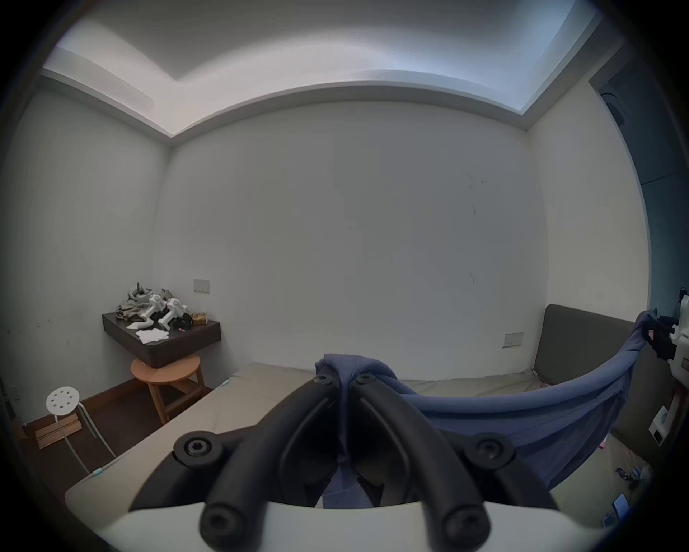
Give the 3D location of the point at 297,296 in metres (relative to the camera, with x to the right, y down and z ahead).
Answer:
(-0.303, 0.127, 1.285)

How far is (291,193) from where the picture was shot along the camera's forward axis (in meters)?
1.26

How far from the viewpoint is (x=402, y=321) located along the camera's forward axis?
120.8 cm

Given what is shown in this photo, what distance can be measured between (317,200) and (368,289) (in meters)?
0.65

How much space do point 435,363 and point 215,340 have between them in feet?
4.95

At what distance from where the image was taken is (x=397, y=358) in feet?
3.99

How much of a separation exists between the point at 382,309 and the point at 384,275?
0.21m

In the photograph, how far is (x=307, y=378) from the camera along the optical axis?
1088mm

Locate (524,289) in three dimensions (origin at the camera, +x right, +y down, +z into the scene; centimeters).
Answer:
(127.5, 9.0, 108.3)

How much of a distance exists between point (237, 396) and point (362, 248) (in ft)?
3.54

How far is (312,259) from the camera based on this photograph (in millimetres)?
1264

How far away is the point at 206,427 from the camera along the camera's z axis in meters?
0.55

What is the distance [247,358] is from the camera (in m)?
1.36

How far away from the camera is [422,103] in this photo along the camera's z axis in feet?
3.60

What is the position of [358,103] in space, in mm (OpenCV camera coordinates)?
(101, -1304, 1177)

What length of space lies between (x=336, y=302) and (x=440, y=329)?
68.1cm

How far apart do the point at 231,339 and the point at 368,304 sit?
106.2 cm

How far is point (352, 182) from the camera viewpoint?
1214mm
